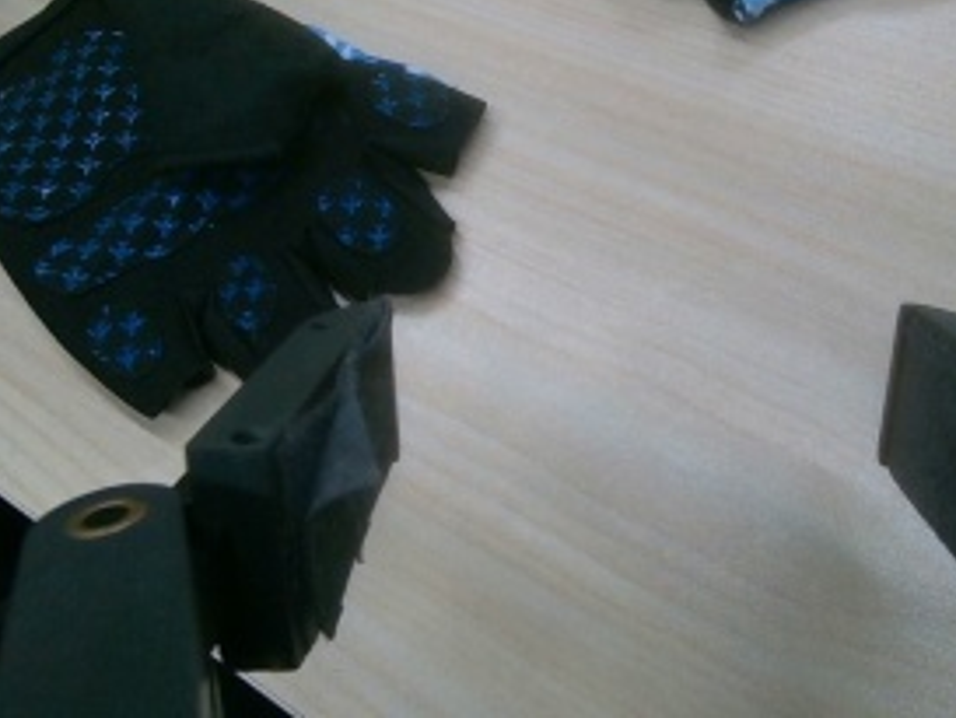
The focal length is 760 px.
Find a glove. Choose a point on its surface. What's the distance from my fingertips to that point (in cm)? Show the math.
Where the fingertips would meet: at (629, 356), depth ≈ 11.2 cm
Glove: at (180, 152), depth ≈ 15.4 cm
Ahead = object depth − fingertip depth = 15.4 − 11.2 = 4.2 cm
Right of the fingertips ≈ -8.8 cm
Down from the fingertips ≈ -3.8 cm
Distance = √(ahead² + right² + down²) = √(4.2² + (-8.8)² + (-3.8)²) = 10.5 cm
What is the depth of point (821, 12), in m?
0.172
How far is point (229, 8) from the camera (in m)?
0.171
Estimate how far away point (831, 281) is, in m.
0.142
